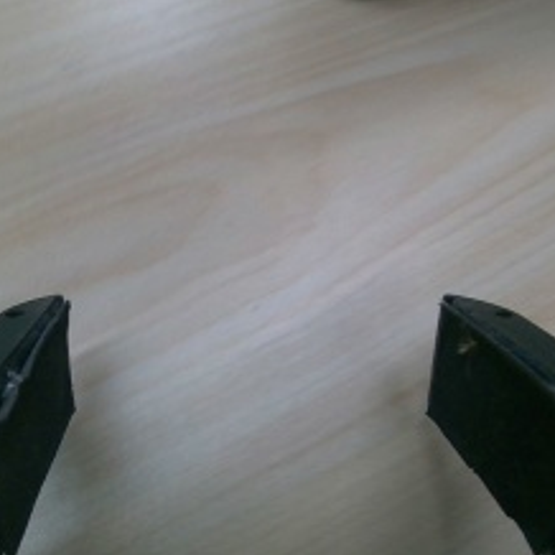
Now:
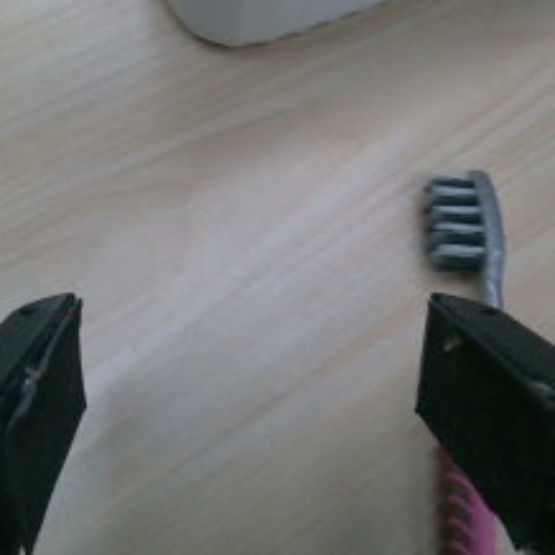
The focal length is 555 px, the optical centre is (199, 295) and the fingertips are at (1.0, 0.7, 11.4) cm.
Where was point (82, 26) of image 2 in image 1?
out of view
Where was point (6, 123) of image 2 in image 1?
[120, 58]
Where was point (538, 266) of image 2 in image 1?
out of view
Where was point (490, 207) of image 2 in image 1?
out of view
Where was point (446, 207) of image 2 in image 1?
out of view
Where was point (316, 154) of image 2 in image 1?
[472, 113]
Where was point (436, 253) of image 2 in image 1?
out of view
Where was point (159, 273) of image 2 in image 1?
[285, 228]
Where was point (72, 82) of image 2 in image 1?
[195, 21]
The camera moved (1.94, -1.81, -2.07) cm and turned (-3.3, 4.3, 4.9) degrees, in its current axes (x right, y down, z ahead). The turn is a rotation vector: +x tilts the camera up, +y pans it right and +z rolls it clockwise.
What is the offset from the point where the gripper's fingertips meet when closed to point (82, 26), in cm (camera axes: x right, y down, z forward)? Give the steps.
Match in image 1: out of view, so can't triangulate
Estimated depth ≈ 17.1 cm
Right of the camera = (x - centre x) × depth / focal length = (82 - 199) × 17.1 / 555 = -3.6 cm
Down from the camera = (y - centre y) × depth / focal length = (26 - 295) × 17.1 / 555 = -8.3 cm
Offset = (right, down, depth) - fingertips = (-3.6, -8.3, 17.1) - (1.0, 0.7, 11.4) = (-4.6, -9.0, 5.7) cm
Between the fingers? no
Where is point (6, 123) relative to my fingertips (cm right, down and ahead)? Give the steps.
Match in image 1: (120, 58)
Lens distortion: small
Corrected for the turn = (120, 58) rotated by (3.3, -4.3, -4.9) degrees = (52, 25)
Parallax in y = 25 - 123 = -98 px
Pixels from centre = 25 - 295 = -270 px
Depth = (focal length × move down - pixels from centre × move ahead) / parallax = (555 × (-1.81) - (-270) × (-2.07)) / (-98) = (-1004.55 - 558.9) / (-98) = -1563.45 / (-98) = 16.0 cm
Right of the camera = (x - centre x) × depth / focal length = (6 - 199) × 16.0 / 555 = -5.6 cm
Down from the camera = (y - centre y) × depth / focal length = (123 - 295) × 16.0 / 555 = -5.0 cm
Offset = (right, down, depth) - fingertips = (-5.6, -5.0, 16.0) - (1.0, 0.7, 11.4) = (-6.6, -5.7, 4.6) cm
Between the fingers? no
